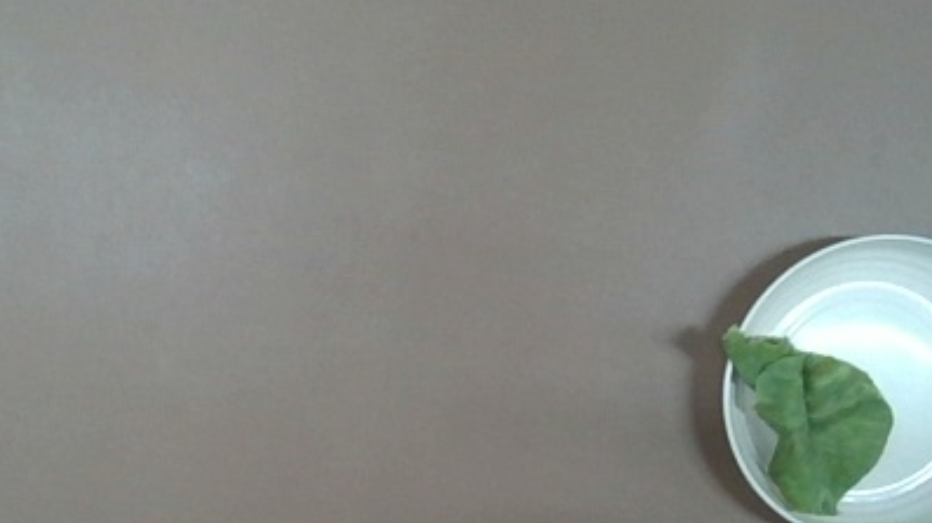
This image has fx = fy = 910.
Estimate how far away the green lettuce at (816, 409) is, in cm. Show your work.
Actual span ≈ 7.0 cm
Endpoints: (769, 426), (875, 388)
Apparent span = √((875 - 769)² + (426 - 388)²) = 113 px
Distance from the camera = focal length · actual span / apparent span = 910 · 7.0 / 113 = 56.4 cm
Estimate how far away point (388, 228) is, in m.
0.59
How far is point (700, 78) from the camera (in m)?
0.58
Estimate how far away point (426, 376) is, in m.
0.60
